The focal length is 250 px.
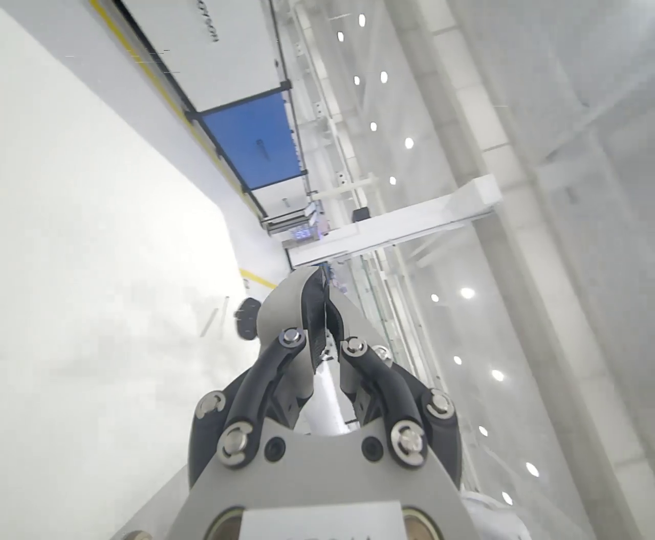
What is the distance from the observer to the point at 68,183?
271mm

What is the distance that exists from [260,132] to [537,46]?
309.5 centimetres

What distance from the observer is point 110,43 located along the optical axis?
117.1cm

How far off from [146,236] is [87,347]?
0.679 ft

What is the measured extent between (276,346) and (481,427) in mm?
5674

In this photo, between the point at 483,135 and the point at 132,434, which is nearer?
the point at 132,434

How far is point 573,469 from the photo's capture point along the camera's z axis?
277.4 cm

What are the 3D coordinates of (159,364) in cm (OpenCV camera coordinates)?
(-23.9, 11.5, 33.3)

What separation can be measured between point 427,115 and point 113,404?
4.727 meters

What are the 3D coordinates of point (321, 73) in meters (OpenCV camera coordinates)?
(-0.069, -4.700, 5.070)

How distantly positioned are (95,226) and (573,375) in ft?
13.487

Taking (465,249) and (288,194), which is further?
(465,249)

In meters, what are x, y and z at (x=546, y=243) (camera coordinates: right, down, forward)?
(2.729, -0.529, 2.801)

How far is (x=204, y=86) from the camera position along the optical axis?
1.717 m

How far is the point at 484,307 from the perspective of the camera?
3.638m

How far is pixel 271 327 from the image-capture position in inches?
4.04

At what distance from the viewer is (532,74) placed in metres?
2.469

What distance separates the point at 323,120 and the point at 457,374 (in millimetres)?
6122

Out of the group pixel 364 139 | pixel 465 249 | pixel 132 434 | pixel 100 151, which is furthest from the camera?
pixel 364 139

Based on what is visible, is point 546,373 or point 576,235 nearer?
point 576,235

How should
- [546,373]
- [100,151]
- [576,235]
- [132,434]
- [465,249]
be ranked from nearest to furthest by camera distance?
[132,434], [100,151], [576,235], [546,373], [465,249]

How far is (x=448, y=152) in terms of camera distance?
3.490 m

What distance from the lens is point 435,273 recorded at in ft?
14.936
